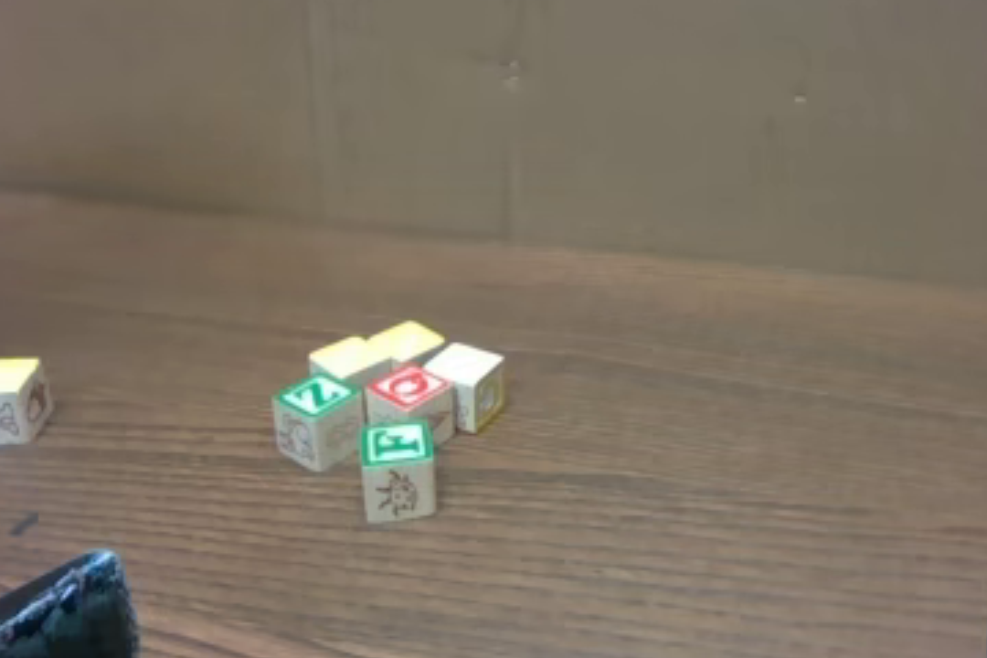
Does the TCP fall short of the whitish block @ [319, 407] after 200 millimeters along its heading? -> yes
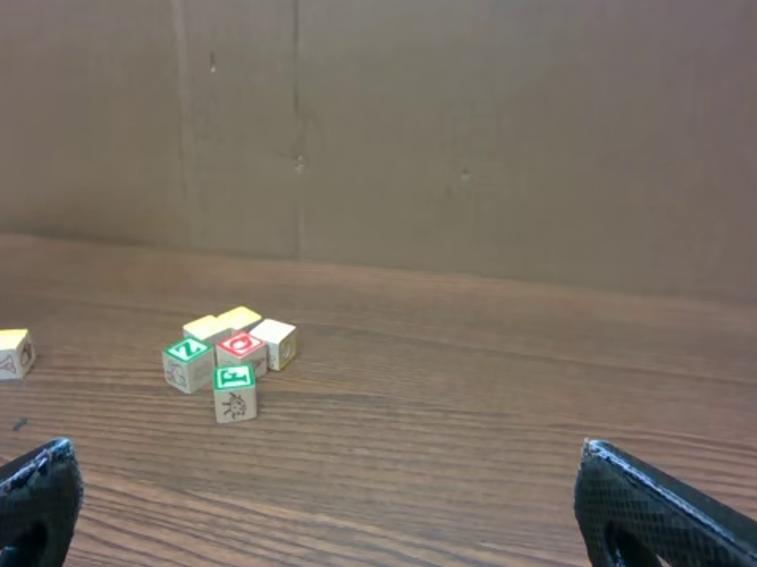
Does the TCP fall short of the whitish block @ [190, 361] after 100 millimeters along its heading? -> yes
